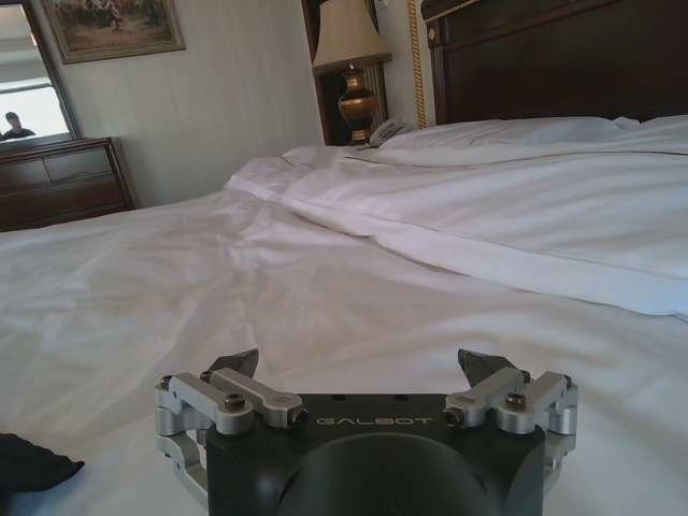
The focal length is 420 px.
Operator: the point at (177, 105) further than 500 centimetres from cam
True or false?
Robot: false
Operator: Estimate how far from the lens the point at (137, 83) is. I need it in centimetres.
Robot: about 293.9 centimetres
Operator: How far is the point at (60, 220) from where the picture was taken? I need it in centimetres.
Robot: about 259.0 centimetres
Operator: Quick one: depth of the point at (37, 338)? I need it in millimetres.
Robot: about 528 millimetres
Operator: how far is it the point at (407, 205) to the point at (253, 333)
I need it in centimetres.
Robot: about 27.4 centimetres
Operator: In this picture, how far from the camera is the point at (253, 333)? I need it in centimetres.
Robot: about 47.2 centimetres
